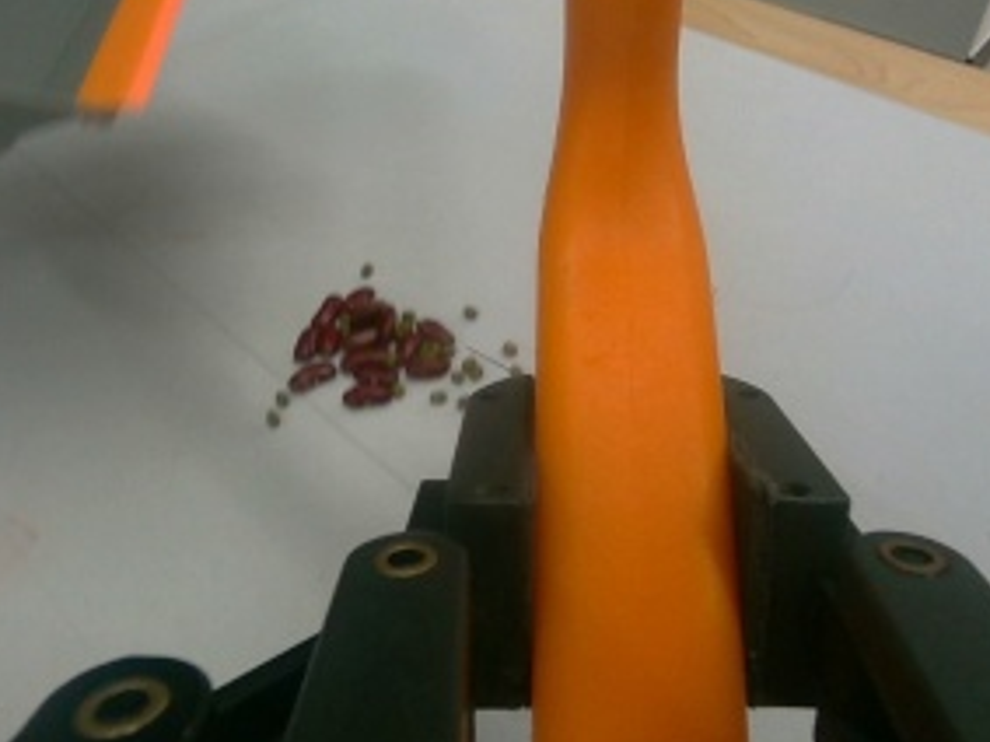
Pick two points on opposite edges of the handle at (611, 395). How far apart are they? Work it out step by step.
True size ≈ 2.2 cm
Edges: (536, 395), (722, 395)
Size in the image = 722 - 536 = 186 px
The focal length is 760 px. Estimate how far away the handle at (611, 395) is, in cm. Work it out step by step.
Depth = focal length × true size / size in the image = 760 × 2.2 / 186 = 9.0 cm
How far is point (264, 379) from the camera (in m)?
0.261
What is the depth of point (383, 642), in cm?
6.0
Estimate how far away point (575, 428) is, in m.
0.089
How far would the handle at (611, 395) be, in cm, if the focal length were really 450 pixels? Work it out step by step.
Depth = focal length × true size / size in the image = 450 × 2.2 / 186 = 5.3 cm
